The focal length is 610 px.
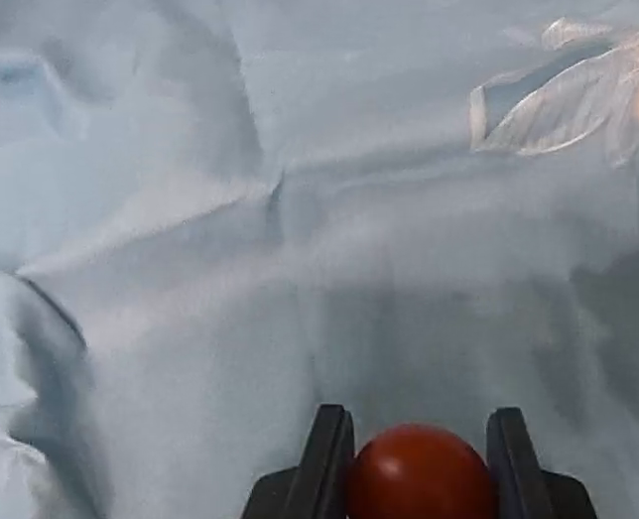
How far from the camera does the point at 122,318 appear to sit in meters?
0.230

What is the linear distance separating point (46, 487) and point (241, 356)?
0.085m

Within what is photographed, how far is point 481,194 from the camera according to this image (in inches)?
9.48

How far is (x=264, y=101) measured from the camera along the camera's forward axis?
0.283 meters

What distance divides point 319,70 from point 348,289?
128 millimetres

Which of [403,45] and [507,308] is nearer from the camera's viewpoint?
[507,308]

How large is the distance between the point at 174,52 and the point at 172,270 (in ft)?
0.437

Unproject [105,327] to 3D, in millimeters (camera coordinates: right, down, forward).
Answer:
(-85, 26, 229)

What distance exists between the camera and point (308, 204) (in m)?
0.235

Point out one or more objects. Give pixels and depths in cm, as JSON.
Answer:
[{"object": "blue floral cloth", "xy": [327, 141], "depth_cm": 24.2}, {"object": "round dark red tomato", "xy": [421, 497], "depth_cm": 9.7}]

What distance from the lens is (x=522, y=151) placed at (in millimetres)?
243

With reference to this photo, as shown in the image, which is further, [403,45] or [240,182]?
[403,45]

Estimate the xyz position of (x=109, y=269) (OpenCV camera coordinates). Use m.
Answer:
(-0.081, 0.003, 0.225)

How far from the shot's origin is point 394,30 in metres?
0.327

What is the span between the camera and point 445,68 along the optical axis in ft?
0.956

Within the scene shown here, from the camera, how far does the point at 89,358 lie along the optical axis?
0.225 meters

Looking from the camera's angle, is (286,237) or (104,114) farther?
(104,114)

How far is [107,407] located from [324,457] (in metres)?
0.139
